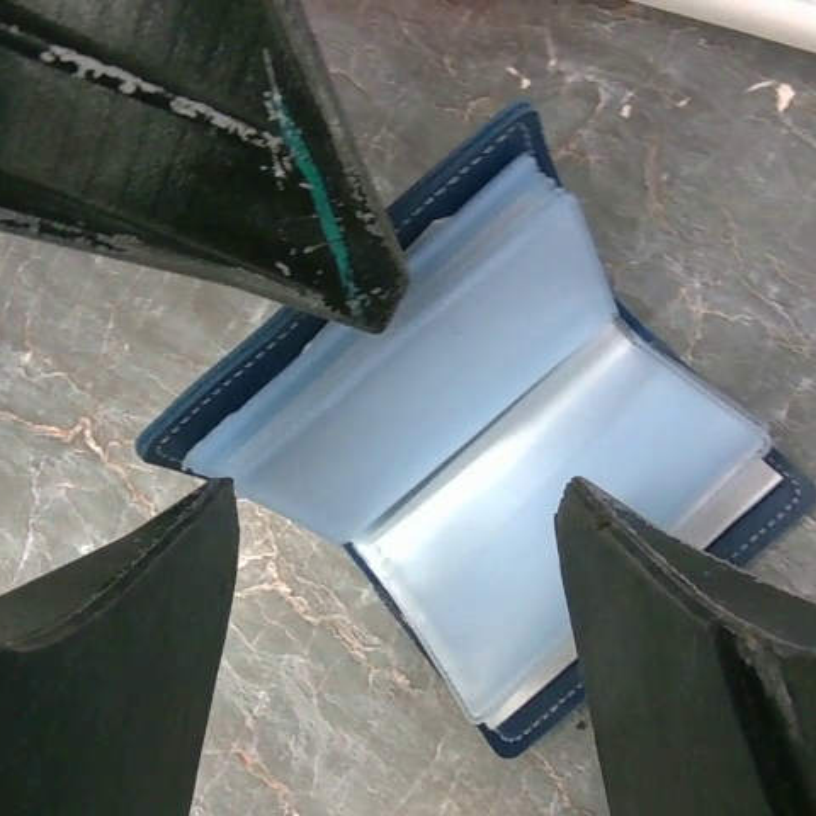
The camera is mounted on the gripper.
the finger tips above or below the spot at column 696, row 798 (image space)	above
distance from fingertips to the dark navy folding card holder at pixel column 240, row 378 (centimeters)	3.9
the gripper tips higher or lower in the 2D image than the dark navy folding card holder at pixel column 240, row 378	lower
